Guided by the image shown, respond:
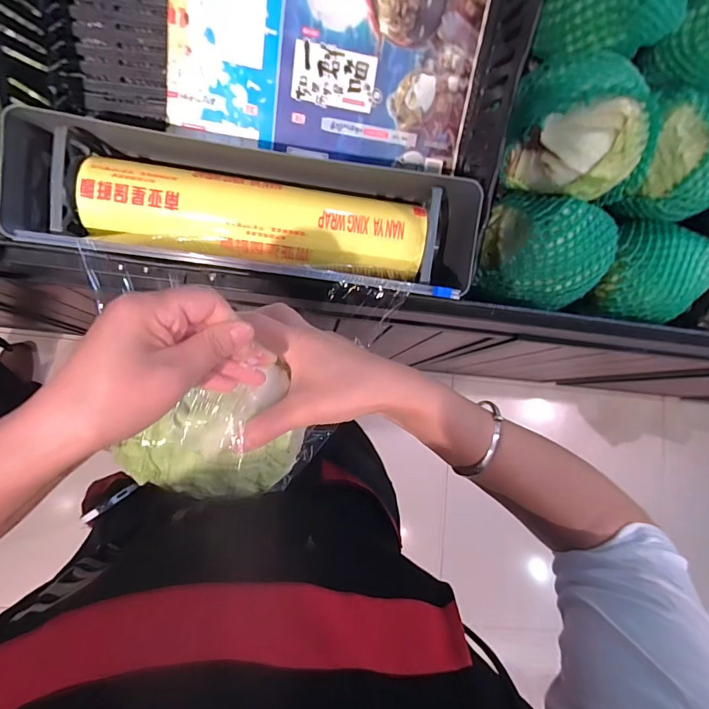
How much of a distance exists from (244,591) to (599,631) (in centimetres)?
20.8

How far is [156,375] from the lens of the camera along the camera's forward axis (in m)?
0.222

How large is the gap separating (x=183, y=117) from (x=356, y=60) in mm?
220

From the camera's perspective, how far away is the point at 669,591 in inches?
10.27

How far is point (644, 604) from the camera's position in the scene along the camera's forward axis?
254 millimetres

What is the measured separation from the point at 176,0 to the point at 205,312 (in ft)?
1.425

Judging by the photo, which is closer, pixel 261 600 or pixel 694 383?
pixel 261 600

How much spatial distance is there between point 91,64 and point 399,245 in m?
0.419

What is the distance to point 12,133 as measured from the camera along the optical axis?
1.329ft

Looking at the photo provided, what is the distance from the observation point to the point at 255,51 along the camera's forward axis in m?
0.484

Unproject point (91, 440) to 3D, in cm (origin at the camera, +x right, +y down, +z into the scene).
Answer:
(-13.7, 4.5, 21.6)

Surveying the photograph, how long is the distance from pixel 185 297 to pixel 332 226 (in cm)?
24.6

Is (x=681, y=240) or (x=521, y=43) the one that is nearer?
(x=521, y=43)

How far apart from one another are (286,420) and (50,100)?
49.9 cm

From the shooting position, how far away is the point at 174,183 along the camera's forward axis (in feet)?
1.422

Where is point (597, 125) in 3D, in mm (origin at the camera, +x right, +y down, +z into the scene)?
(237, -224, 406)

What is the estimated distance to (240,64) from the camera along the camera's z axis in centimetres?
48.7

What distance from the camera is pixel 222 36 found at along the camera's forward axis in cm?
47.3

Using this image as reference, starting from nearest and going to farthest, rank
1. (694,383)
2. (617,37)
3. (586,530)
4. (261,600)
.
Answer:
(261,600) < (586,530) < (617,37) < (694,383)

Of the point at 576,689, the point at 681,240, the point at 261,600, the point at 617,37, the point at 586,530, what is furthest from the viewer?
the point at 681,240

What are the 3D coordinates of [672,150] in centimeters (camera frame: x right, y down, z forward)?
(35.4, -22.6, 46.2)

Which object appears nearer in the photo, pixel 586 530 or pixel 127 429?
pixel 127 429

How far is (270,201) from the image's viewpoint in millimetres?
448
